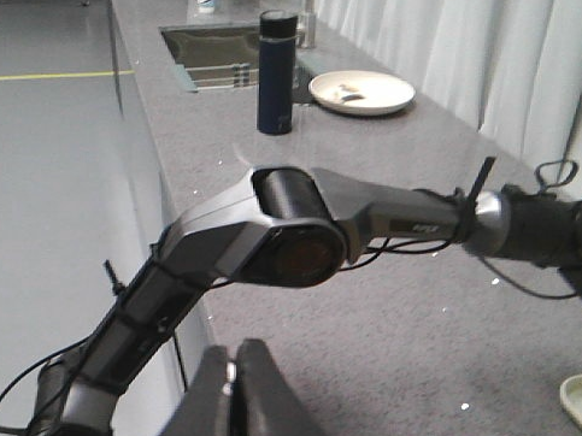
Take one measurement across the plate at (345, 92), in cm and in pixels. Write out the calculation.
Physical span ~ 21.4 cm
Opposite edges: (311, 92), (413, 92)
Span in the image = 413 - 311 = 102 px
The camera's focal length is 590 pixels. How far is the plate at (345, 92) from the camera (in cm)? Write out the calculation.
Depth = focal length * physical span / span in the image = 590 * 21.4 / 102 = 123.8 cm
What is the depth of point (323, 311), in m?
0.712
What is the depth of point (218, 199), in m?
0.435
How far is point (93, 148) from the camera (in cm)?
304.9
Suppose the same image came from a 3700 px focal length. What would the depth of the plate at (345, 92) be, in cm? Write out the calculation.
Depth = focal length * physical span / span in the image = 3700 * 21.4 / 102 = 776.3 cm
